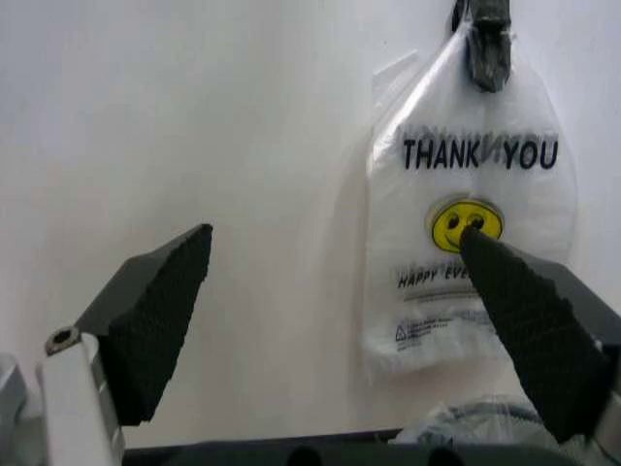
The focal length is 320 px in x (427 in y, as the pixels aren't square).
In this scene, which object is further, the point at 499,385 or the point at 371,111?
the point at 499,385

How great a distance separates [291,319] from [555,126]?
0.446 metres

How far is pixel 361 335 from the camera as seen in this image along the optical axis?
0.455 meters

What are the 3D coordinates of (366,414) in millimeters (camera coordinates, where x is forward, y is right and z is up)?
(579, 105, -248)

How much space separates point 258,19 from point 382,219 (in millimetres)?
257

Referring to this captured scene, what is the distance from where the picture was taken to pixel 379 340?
464 millimetres

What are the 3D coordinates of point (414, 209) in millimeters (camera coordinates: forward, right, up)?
(446, 149, 26)

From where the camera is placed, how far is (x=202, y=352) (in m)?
0.519

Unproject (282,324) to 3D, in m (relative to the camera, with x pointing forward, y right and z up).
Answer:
(0.519, -0.043, -0.112)

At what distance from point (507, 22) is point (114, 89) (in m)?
0.524

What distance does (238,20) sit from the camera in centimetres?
40.8

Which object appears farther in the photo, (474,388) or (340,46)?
(474,388)

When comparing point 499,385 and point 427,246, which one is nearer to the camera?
point 427,246

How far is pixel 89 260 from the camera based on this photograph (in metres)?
0.466

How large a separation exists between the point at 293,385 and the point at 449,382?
291 mm

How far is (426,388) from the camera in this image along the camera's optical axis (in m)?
0.582

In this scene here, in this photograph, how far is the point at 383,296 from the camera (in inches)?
18.00

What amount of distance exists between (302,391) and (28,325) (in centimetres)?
43.8

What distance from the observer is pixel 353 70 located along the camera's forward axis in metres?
0.436

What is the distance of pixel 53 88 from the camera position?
40.8 cm

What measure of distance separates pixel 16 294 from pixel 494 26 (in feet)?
2.406
